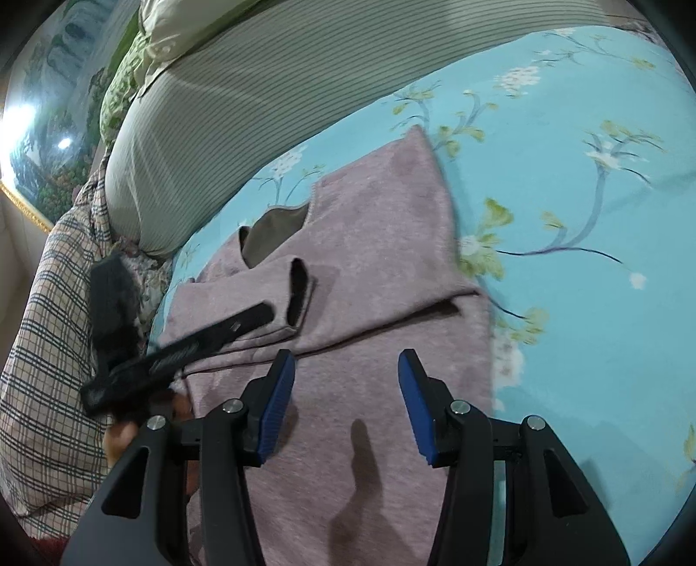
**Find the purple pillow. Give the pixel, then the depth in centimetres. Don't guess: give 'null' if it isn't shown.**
null

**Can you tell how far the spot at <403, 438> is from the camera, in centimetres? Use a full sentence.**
Measured from the camera, the spot at <403, 438> is 14.3 cm away.

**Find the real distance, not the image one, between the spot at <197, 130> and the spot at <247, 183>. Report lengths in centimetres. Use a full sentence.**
The distance of the spot at <197, 130> from the spot at <247, 183> is about 15.9 cm.

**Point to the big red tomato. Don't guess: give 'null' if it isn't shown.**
null

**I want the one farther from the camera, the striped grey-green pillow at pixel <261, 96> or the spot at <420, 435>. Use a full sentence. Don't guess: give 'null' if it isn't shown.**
Ranking the striped grey-green pillow at pixel <261, 96> and the spot at <420, 435> by depth, the farther comes out as the striped grey-green pillow at pixel <261, 96>.

